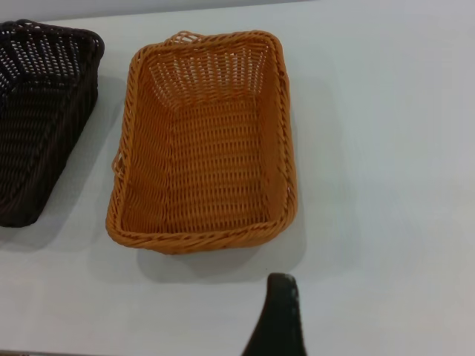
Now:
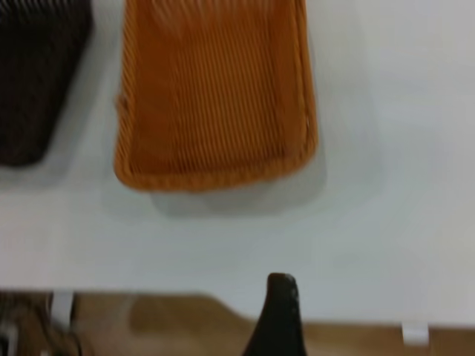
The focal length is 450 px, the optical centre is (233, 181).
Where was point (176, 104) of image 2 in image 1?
[169, 175]
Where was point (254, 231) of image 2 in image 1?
[236, 294]
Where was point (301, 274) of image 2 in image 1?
hidden
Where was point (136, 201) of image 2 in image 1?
[124, 263]
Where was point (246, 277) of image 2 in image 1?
[226, 339]
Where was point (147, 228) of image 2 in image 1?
[132, 289]
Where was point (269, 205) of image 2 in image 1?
[251, 270]
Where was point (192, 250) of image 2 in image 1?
[175, 311]
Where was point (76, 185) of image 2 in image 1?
[67, 246]
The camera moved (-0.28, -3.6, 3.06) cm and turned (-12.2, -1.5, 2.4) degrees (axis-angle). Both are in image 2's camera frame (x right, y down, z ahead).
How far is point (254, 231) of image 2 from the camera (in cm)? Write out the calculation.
Match in image 1: (236, 294)
Lens distortion: small
With the camera's turn undone = (236, 294) rotated by (12.2, 1.5, -2.4) degrees = (250, 195)
Shift in y = 195 - 231 = -36 px
Pixels from centre = 195 - 181 = 14 px
Depth = (focal length · move down - pixels from centre · move ahead) / shift = (450 · (-3.6) - 14 · 3.06) / (-36) = (-1620 - 42.84) / (-36) = -1662.84 / (-36) = 46.2 cm
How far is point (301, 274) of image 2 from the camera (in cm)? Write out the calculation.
Match in image 1: hidden, so can't triangulate
Estimated depth ≈ 43.9 cm
